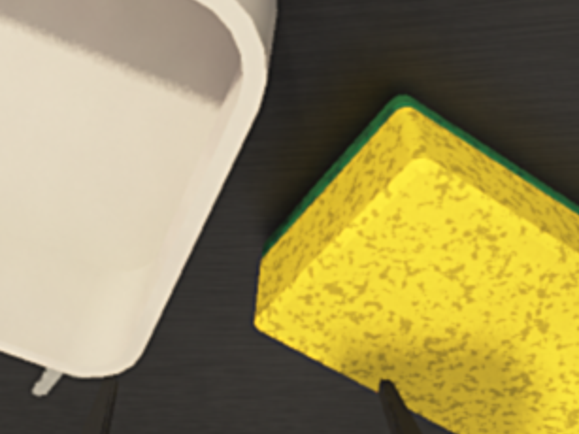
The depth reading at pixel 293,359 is 20.9 cm.
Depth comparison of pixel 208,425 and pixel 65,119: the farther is pixel 208,425.
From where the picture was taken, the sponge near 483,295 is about 14.1 cm away.
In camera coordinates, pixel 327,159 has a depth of 15.9 cm.
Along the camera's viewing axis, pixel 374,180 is 13.3 cm out.
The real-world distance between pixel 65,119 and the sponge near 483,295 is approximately 11.4 cm.
